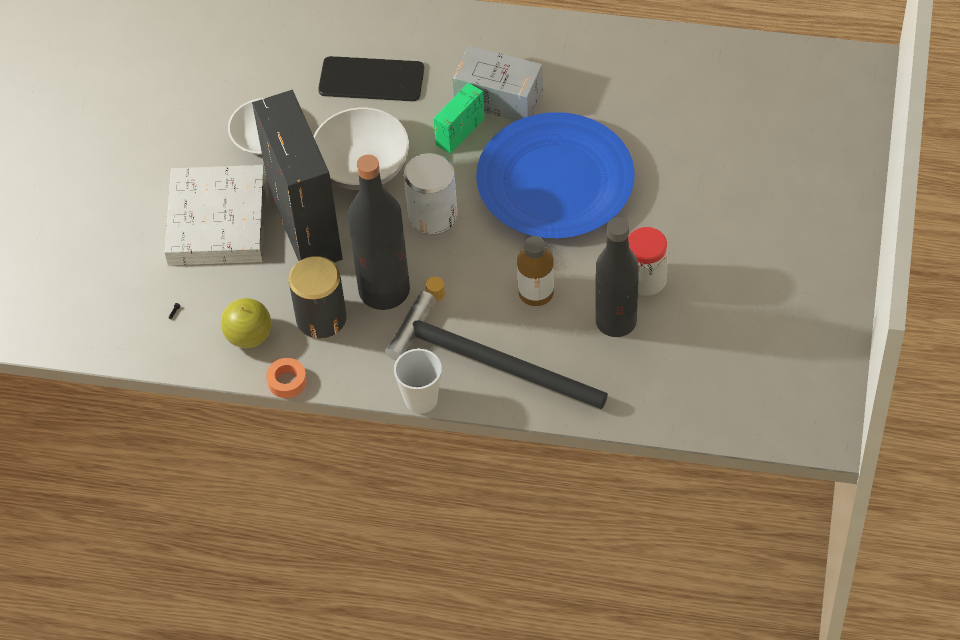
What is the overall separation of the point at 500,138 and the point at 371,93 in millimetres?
226

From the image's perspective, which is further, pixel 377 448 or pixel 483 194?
pixel 377 448

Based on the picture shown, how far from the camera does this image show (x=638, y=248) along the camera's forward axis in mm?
3255

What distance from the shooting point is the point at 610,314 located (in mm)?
3241

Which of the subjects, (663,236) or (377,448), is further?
(377,448)

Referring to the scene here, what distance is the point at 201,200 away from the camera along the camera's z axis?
3.411 metres

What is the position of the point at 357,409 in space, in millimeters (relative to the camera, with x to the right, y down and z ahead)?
(-174, 127, 3238)

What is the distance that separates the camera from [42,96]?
358.0 centimetres

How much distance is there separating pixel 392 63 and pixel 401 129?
0.546 feet

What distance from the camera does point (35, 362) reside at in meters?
3.302

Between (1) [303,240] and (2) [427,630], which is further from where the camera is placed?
(2) [427,630]

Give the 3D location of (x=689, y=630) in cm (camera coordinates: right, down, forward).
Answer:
(35.8, 53.1, 389.9)

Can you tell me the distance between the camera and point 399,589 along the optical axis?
3.964 meters

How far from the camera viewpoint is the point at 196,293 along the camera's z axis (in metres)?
3.359

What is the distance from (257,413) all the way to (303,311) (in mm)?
956

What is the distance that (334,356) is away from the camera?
129.44 inches

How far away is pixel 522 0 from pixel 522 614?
140.4cm

